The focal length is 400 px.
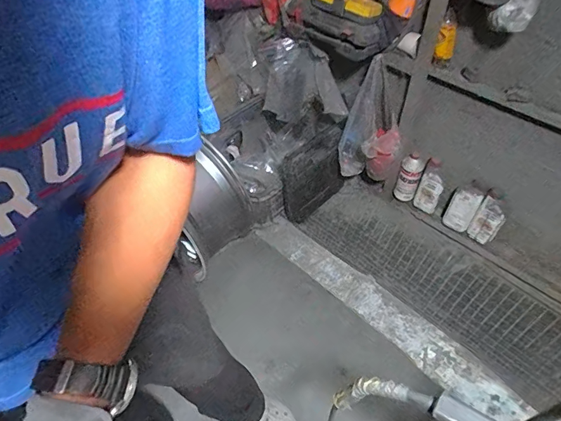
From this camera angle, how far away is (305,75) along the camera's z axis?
1313 millimetres

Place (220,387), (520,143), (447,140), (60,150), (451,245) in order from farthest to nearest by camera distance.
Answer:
1. (451,245)
2. (447,140)
3. (520,143)
4. (220,387)
5. (60,150)

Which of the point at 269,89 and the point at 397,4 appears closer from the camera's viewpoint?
the point at 397,4

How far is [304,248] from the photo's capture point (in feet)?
4.726

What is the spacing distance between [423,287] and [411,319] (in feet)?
0.469

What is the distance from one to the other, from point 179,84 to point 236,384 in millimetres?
951

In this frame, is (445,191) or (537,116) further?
(445,191)

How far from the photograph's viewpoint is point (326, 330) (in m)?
1.231

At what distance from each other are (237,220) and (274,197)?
0.933 feet

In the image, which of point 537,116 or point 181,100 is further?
point 537,116

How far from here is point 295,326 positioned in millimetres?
1225

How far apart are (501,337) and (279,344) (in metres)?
0.695

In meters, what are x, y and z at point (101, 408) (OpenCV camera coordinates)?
(-0.129, 0.143, 0.298)

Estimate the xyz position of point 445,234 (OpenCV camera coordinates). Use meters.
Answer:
(0.616, 0.089, 1.446)

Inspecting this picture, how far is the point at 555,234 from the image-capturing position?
1295mm

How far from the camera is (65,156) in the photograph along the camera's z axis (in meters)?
0.242

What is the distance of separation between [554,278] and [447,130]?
0.616m

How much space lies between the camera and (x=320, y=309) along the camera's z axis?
1.284 m

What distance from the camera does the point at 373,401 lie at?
108.2 centimetres

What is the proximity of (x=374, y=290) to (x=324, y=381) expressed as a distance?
35.3 centimetres

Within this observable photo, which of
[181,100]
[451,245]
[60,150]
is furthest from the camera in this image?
[451,245]

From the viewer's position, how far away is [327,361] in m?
1.150

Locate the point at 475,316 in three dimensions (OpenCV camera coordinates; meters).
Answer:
(0.631, 0.341, 1.243)
